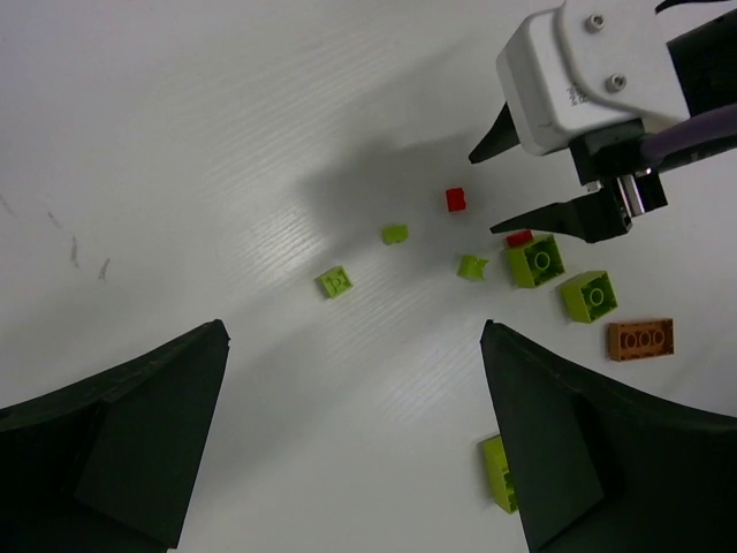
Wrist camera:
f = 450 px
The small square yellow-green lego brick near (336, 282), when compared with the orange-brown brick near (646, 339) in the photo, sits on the left.
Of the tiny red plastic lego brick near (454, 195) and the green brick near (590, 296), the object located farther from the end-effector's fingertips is the green brick.
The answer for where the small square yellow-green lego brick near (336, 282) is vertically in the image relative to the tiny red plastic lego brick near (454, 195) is down.
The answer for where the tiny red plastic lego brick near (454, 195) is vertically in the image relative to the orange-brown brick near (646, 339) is up.
